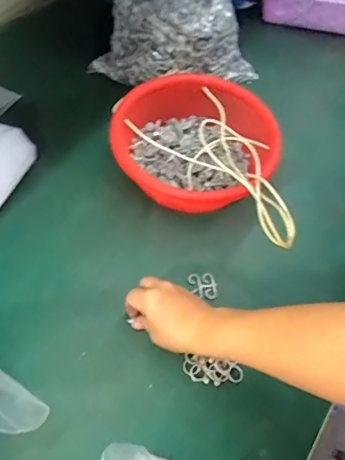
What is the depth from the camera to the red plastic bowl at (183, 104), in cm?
61.0
